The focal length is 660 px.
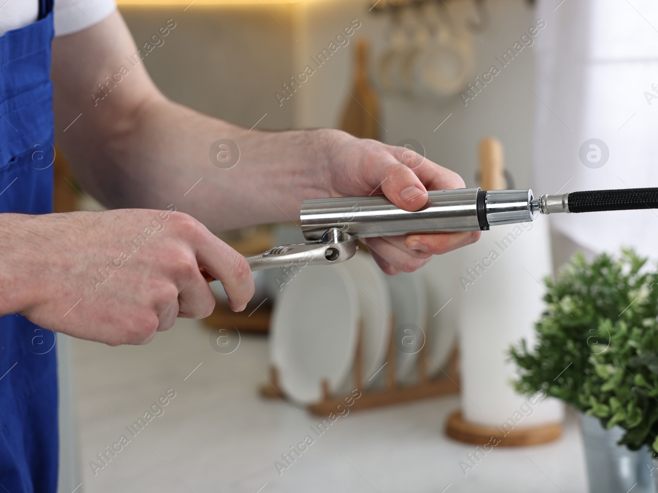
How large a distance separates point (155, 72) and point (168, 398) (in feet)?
4.62

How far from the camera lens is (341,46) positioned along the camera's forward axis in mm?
1891

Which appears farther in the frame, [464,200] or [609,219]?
[609,219]

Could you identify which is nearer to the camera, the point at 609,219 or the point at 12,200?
the point at 12,200

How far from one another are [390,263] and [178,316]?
188 millimetres

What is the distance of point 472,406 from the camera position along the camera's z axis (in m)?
1.00

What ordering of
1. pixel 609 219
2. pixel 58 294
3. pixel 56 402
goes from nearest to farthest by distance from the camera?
pixel 58 294 → pixel 56 402 → pixel 609 219

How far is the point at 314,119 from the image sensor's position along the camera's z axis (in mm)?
2148

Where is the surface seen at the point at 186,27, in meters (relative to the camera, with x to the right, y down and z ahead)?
(-0.48, -0.74, 2.25)

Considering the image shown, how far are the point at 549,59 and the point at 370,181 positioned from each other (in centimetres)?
68

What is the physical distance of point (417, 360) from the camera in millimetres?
1205

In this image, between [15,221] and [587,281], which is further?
[587,281]

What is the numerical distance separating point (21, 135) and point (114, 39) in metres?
0.15

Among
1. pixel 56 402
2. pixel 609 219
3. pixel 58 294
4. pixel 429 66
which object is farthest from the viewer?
pixel 429 66

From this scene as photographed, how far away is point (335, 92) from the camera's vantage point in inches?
78.5

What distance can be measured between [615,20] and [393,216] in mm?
685

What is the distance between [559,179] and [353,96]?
0.77 m

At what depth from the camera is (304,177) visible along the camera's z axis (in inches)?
22.6

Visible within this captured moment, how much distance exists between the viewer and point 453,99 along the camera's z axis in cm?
147

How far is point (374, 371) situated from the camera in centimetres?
119

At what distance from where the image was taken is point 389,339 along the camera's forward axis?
1.16 meters

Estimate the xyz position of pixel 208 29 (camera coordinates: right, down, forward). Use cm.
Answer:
(-41, -74, 225)

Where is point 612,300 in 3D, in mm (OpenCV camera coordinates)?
(297, 57, 700)
